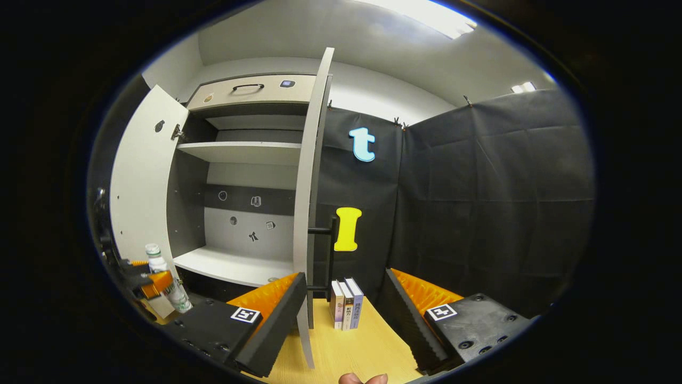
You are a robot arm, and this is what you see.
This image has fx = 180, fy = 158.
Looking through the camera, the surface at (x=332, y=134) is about 1.086 metres away.
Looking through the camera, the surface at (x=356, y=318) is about 0.528 metres away.
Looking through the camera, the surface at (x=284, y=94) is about 0.412 metres away.
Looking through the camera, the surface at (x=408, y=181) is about 1.152 metres away.
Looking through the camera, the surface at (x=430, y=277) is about 0.812 metres away.
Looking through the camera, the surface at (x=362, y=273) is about 1.144 metres away.
